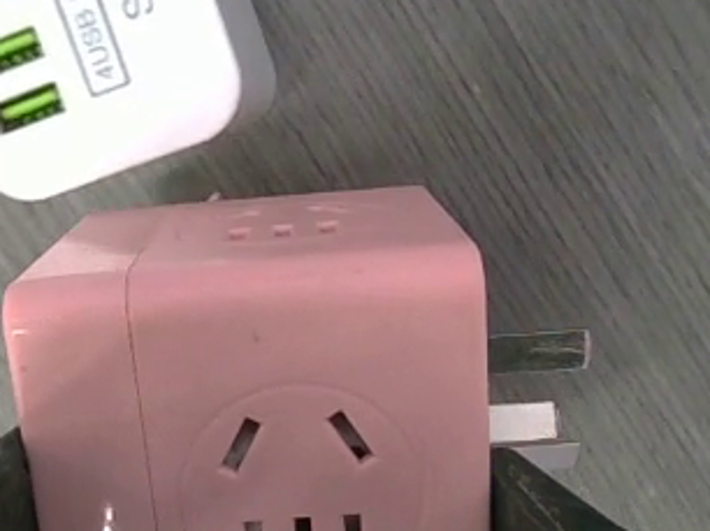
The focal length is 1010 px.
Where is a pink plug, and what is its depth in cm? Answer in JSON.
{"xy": [244, 339], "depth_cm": 12.3}
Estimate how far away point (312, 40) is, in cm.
18.6
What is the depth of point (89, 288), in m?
0.123
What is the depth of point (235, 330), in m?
0.122
